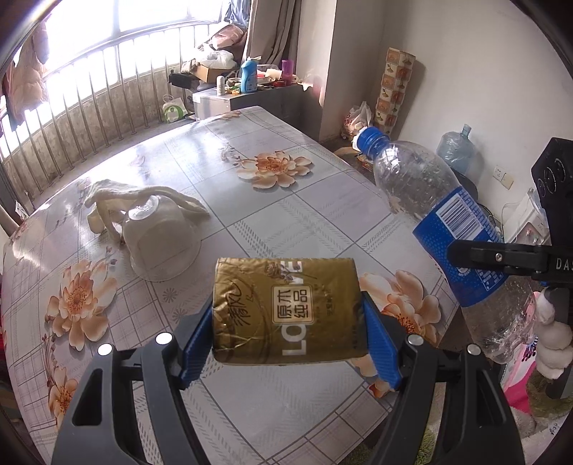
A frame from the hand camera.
I'd like the distance from the camera to pixel (205,98). Answer in cm. Round it. Write numbers in words.

ninety centimetres

I'd like the distance from the camera to pixel (232,157). Answer in cm. Round it. Write numbers in words.

thirty-three centimetres

I'd like the distance from the camera to pixel (299,300). Answer in cm. Round it. Write numbers in words.

ten centimetres

I'd like the distance from the camera to the gold tissue pack at (287,309). Answer in cm. Round it. Write numbers in words.

ten centimetres

I'd like the distance from the camera to the glossy table at (201,154). Answer in cm. Round it. Write numbers in words.

thirty-three centimetres

I'd like the distance from the camera to pixel (324,309). Answer in cm. Round it. Write numbers in words.

ten centimetres

Q: distance between the glossy table at (201,154) and pixel (232,157)? Answer in cm. Round it. Write numbers in words.

six centimetres

